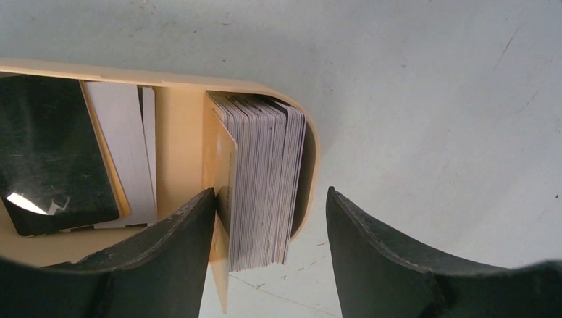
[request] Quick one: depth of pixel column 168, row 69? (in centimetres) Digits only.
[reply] 17.3
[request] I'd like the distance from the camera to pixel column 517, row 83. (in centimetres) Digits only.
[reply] 24.1
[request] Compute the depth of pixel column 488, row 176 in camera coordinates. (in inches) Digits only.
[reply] 10.6
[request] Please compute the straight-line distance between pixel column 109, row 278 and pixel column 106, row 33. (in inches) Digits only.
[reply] 5.9
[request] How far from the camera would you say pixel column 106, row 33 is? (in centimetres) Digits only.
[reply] 15.8
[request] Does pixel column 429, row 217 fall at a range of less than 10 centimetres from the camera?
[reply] nope
